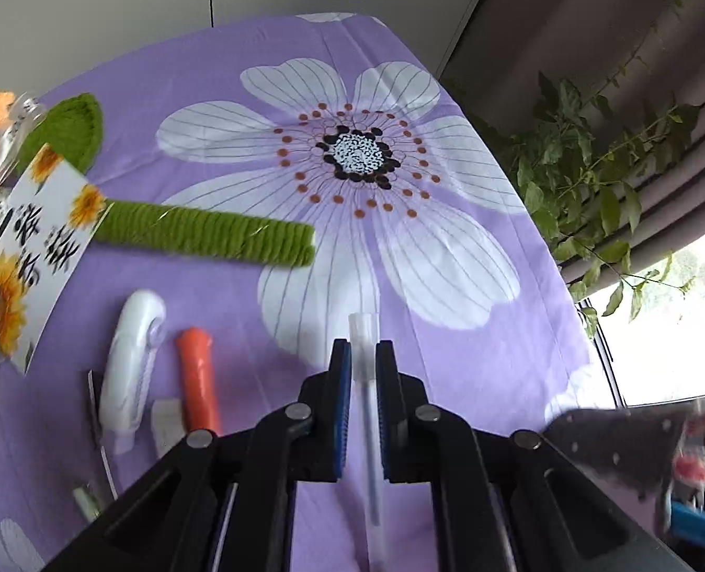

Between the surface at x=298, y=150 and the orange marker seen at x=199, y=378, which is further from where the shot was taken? the surface at x=298, y=150
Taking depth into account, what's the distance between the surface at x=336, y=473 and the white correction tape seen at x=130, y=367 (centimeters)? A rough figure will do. 10 cm
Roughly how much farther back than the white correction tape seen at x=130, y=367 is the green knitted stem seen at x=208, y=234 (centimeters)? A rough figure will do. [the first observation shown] 3 cm
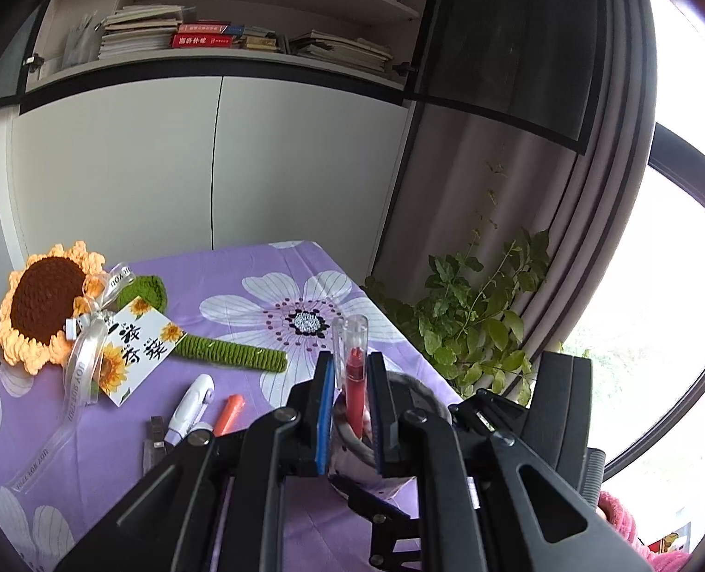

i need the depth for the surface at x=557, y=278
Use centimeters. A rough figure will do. 54 cm
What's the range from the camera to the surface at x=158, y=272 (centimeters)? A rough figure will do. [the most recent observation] 36 cm
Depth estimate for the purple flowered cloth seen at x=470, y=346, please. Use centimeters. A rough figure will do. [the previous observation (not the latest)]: 17 cm
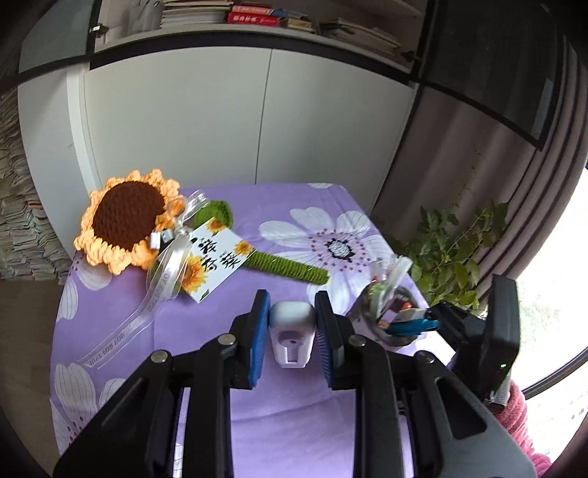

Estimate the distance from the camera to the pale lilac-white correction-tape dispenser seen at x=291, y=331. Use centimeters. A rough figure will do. 12 cm
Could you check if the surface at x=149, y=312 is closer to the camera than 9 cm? no
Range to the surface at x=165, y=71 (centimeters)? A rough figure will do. 37 cm
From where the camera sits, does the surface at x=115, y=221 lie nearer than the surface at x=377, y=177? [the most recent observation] yes
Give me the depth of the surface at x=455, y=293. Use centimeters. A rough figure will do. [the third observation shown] 57 cm
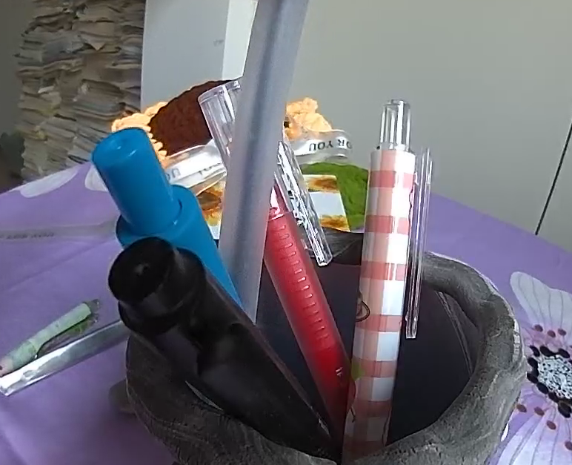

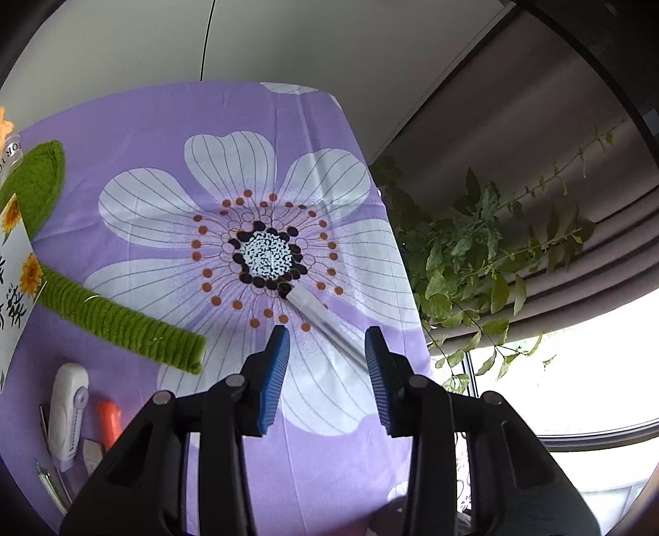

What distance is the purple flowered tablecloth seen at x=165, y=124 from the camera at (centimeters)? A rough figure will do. 16 cm
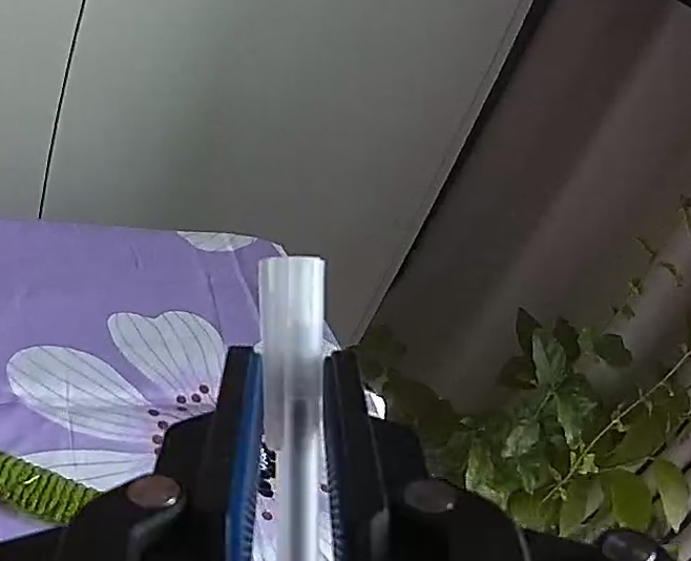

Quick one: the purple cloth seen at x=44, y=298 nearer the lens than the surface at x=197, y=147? yes
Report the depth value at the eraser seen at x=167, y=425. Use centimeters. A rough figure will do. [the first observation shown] 12 cm
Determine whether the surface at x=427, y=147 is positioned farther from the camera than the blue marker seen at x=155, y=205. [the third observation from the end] yes
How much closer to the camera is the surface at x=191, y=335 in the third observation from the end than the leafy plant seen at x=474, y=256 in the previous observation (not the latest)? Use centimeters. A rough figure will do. 32 cm
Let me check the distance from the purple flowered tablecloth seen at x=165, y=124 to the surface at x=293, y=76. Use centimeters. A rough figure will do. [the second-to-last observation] 36 cm
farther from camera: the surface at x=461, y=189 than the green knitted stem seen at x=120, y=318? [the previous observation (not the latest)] yes
